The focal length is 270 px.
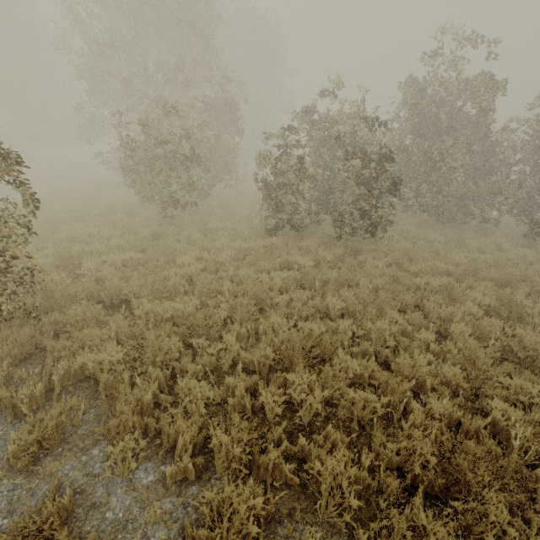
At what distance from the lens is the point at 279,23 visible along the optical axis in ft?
86.5

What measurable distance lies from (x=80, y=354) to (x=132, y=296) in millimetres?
2018

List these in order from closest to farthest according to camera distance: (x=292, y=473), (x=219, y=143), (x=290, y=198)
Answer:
(x=292, y=473) < (x=290, y=198) < (x=219, y=143)

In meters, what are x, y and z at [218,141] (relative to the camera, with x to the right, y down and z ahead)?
(-2.75, -6.93, 14.54)

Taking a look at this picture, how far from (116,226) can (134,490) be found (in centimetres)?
937

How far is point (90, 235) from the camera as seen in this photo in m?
9.15

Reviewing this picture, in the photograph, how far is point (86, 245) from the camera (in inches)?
348

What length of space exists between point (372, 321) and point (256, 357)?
282 centimetres

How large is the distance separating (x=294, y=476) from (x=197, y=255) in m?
6.13

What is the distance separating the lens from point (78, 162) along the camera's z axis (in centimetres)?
2670

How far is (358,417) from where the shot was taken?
406 centimetres

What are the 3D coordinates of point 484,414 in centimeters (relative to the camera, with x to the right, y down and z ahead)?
(342, 230, 430)

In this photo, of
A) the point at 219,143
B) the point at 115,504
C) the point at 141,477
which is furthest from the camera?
the point at 219,143

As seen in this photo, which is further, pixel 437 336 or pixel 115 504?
pixel 437 336

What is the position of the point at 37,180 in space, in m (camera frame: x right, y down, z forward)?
(-15.78, -6.10, 18.33)

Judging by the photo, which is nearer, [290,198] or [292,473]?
[292,473]

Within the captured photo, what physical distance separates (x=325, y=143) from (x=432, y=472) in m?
9.67

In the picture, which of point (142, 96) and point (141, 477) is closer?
point (141, 477)

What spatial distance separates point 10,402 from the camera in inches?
136

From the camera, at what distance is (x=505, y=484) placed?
317 centimetres

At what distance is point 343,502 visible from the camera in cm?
299

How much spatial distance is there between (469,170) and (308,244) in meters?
9.01

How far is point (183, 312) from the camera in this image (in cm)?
564
